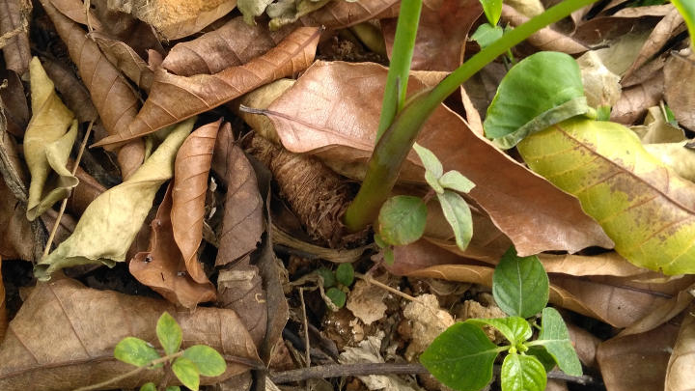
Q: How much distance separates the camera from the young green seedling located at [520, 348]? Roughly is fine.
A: 41 centimetres
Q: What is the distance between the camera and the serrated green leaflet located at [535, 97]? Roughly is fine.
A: 44 centimetres
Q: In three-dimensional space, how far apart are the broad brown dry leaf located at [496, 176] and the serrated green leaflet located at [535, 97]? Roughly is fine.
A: 4 centimetres
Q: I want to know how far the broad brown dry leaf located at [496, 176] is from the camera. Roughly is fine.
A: 45 centimetres
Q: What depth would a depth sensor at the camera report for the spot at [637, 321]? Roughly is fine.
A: 46 centimetres
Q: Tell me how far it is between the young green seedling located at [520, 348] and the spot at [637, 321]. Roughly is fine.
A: 8 centimetres
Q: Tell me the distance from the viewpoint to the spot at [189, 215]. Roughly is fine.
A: 44 centimetres
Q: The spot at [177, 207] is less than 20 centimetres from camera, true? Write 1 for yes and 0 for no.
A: 0
